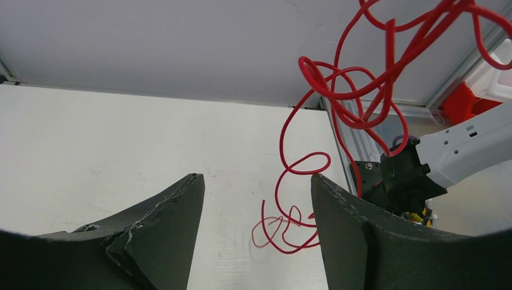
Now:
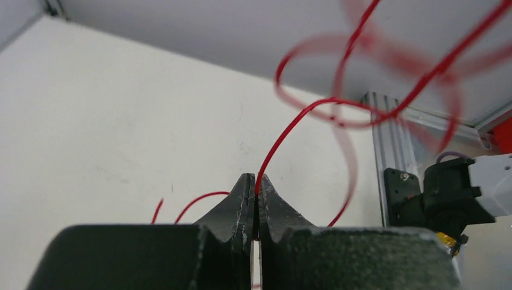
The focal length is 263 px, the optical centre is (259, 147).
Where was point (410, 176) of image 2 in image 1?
[374, 164]
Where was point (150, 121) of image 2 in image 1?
[114, 165]
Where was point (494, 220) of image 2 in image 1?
[446, 191]
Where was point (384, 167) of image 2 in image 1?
[349, 161]
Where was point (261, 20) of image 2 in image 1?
[206, 49]
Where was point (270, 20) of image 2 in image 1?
[214, 47]
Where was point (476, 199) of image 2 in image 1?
[427, 175]
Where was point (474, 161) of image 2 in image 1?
[419, 140]
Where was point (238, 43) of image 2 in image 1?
[190, 73]
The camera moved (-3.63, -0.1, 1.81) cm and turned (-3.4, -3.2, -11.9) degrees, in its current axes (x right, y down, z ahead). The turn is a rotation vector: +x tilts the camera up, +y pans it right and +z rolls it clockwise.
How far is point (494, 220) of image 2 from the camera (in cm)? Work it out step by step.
Same point in image 1: (446, 191)
Lens distortion: small
Without the rotation = (446, 191) rotated by (3.4, 3.2, 11.9) degrees = (454, 217)
Shift in x = 454 - 494 = -40 px
Pixels from centre = 454 - 259 = 195 px
Depth = (focal length × move right - pixels from centre × move ahead) / shift = (263 × (-3.63) - 195 × 1.81) / (-40) = (-954.69 - 352.95) / (-40) = -1307.64 / (-40) = 32.7 cm
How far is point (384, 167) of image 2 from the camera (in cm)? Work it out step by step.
Same point in image 1: (349, 161)
Lens distortion: small
Without the rotation = (349, 161) rotated by (3.4, 3.2, 11.9) degrees = (362, 166)
Shift in x = 362 - 384 = -22 px
Pixels from centre = 362 - 259 = 103 px
Depth = (focal length × move right - pixels from centre × move ahead) / shift = (263 × (-3.63) - 103 × 1.81) / (-22) = (-954.69 - 186.43) / (-22) = -1141.12 / (-22) = 51.9 cm
